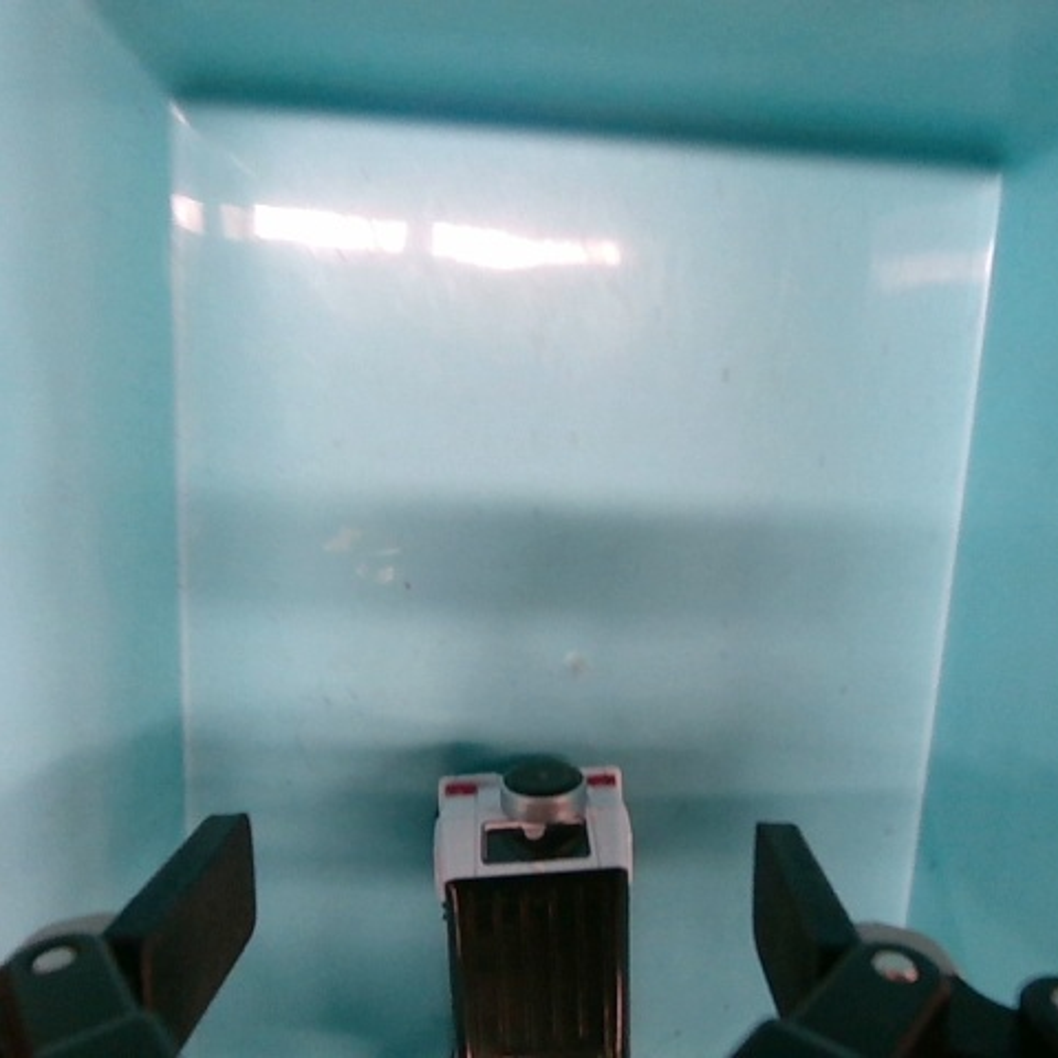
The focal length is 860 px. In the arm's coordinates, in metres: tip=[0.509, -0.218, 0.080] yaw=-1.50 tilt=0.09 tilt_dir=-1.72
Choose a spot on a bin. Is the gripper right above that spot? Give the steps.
Bin: at (721, 402)
Where the gripper would land: (503, 701)
Gap right in the image ≈ 0.062 m
Gap up in the image ≈ 0.085 m
Image right, in the arm's axes = (cos(yaw), sin(yaw)) = (cos(-1.50), sin(-1.50)) = (0.071, -0.997)
Image up, in the arm's axes = (-sin(yaw), cos(yaw)) = (0.997, 0.071)
Move = gap right · image right + gap up · image up = 0.062 · (0.071, -0.997) + 0.085 · (0.997, 0.071) = (0.089, -0.056) m
Goal = tip + move = (0.509, -0.218) + (0.089, -0.056) = (0.598, -0.274) m
Distance to move = √(0.089² + (-0.056)²) = 0.105 m
Lined up (within 0.02 m)? 0.105 ≥ 0.02, so no
